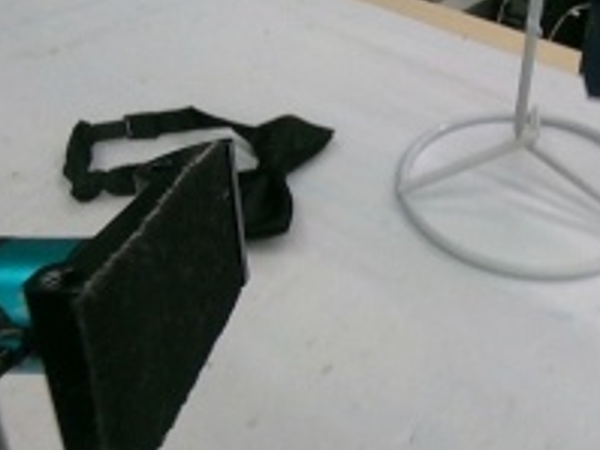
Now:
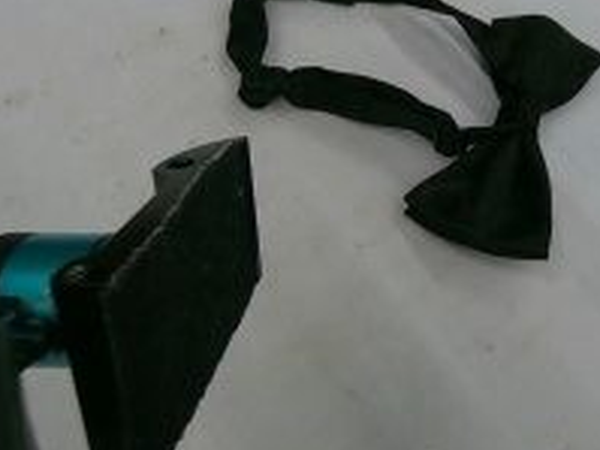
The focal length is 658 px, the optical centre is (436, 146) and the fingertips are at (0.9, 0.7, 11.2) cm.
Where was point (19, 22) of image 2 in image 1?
out of view
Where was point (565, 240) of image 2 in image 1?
[308, 232]
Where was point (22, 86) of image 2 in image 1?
out of view
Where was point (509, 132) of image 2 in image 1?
[260, 171]
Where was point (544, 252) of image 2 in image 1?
[285, 229]
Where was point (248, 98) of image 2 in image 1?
[78, 193]
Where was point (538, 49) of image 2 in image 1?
[286, 129]
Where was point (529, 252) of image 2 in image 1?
[273, 228]
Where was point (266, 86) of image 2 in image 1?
[91, 183]
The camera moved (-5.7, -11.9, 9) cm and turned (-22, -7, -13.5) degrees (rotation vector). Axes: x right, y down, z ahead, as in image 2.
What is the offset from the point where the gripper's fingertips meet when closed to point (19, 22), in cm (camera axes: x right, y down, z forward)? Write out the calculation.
In image 1: out of view, so can't triangulate
Estimated depth ≈ 23.5 cm
Right of the camera = (x - centre x) × depth / focal length = (19 - 436) × 23.5 / 658 = -14.9 cm
Down from the camera = (y - centre y) × depth / focal length = (22 - 146) × 23.5 / 658 = -4.4 cm
Offset = (right, down, depth) - fingertips = (-14.9, -4.4, 23.5) - (0.9, 0.7, 11.2) = (-15.8, -5.1, 12.3) cm
Between the fingers? no
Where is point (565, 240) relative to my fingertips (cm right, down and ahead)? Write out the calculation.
In image 1: (308, 232)
Lens distortion: small
Corrected for the turn = (308, 232) rotated by (22, 7, 13.5) degrees = (401, -46)
Shift in y = -46 - 240 = -286 px
Pixels from centre = -46 - 146 = -192 px
Depth = (focal length × move down - pixels from centre × move ahead) / shift = (658 × (-11.9) - (-192) × 9) / (-286) = (-7830.2 - (-1728)) / (-286) = -6102.2 / (-286) = 21.3 cm
Right of the camera = (x - centre x) × depth / focal length = (565 - 436) × 21.3 / 658 = 4.2 cm
Down from the camera = (y - centre y) × depth / focal length = (240 - 146) × 21.3 / 658 = 3.0 cm
Offset = (right, down, depth) - fingertips = (4.2, 3.0, 21.3) - (0.9, 0.7, 11.2) = (3.3, 2.3, 10.1) cm
Between the fingers? no
